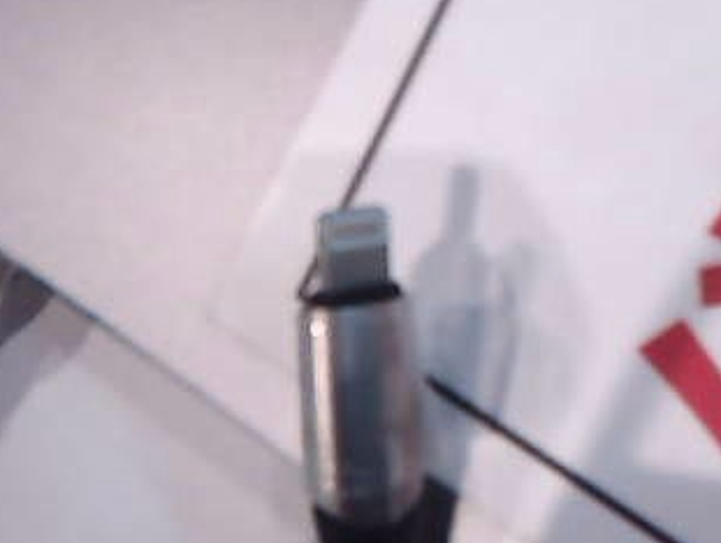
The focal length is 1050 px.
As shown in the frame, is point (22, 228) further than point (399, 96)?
Yes

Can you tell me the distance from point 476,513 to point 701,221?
0.109 feet

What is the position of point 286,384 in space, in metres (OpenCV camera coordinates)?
(-0.007, 0.011, 0.107)

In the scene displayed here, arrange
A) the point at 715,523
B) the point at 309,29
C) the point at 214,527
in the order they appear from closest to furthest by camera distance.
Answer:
the point at 715,523 < the point at 309,29 < the point at 214,527

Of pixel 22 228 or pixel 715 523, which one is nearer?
pixel 715 523

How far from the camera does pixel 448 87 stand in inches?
3.97

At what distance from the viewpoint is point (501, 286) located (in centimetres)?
9.7

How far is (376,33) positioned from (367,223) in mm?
25

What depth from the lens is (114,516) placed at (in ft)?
0.448

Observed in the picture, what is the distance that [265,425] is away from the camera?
10.8cm

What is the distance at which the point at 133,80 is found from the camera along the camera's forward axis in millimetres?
120

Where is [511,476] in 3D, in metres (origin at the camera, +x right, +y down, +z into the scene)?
(0.013, 0.018, 0.095)

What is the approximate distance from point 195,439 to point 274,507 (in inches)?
0.54

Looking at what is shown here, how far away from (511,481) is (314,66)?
46mm

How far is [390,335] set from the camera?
8.9 centimetres

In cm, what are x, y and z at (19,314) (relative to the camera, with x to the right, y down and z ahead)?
(-4.6, 0.5, 15.0)

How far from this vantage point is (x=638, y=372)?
9.0 centimetres

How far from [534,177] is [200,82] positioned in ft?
0.132

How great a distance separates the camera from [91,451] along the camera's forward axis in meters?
0.140

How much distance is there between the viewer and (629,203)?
3.60 inches

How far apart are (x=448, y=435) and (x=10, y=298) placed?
78 millimetres

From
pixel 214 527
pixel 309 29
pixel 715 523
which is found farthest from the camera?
pixel 214 527
